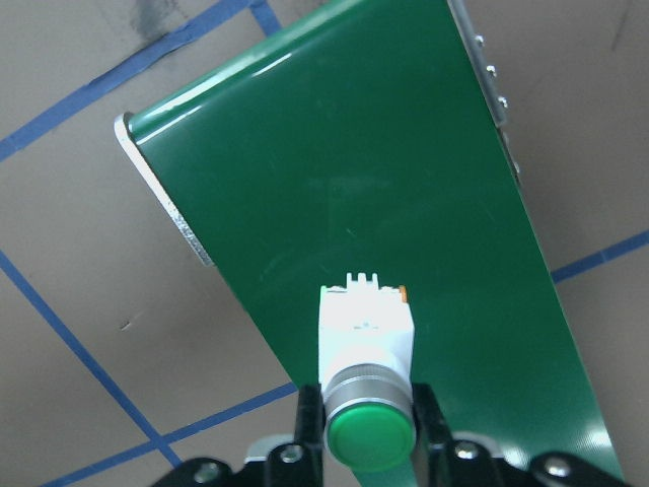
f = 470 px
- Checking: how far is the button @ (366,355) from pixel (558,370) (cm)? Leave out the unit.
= 16.6
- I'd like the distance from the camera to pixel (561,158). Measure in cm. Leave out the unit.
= 28.4
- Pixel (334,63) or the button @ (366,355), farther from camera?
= pixel (334,63)
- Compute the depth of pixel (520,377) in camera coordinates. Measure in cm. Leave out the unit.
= 26.0
